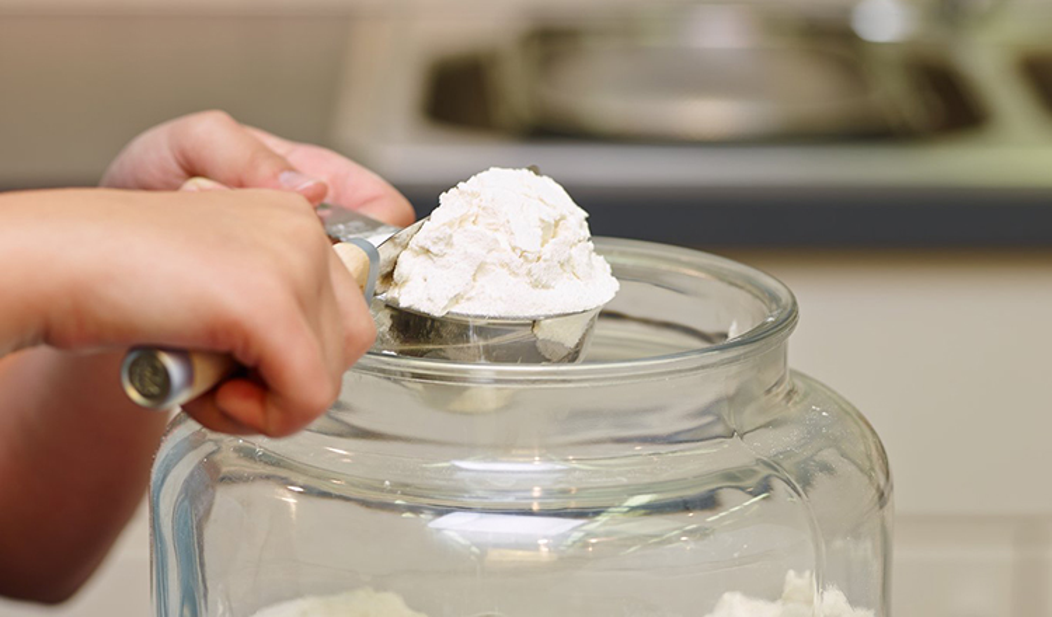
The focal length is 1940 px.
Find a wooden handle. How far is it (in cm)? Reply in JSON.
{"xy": [211, 366], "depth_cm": 51.0}
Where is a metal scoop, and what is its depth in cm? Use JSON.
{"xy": [394, 323], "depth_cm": 63.6}
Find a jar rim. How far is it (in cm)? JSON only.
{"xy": [624, 368], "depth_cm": 58.2}
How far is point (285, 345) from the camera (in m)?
0.503
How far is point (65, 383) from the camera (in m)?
0.894
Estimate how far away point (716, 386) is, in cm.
61.3
